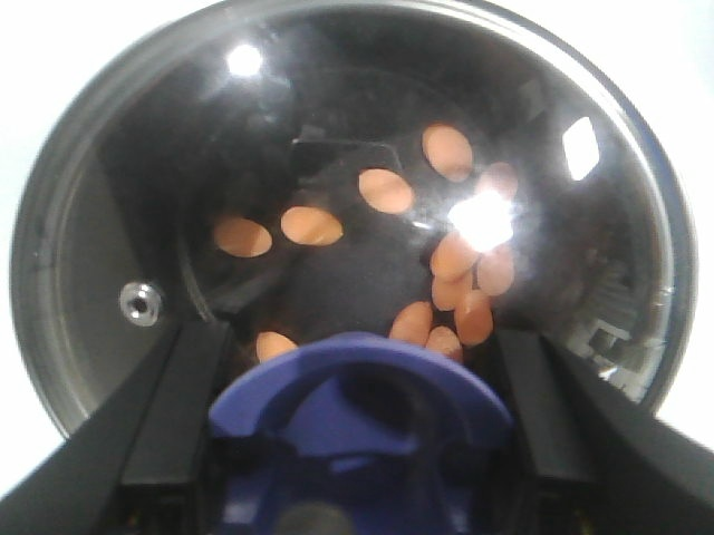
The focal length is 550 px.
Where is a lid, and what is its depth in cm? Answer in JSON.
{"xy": [296, 172], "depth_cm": 22.2}
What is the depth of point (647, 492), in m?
0.07
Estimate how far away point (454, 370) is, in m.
0.09
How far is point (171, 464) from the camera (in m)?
0.07
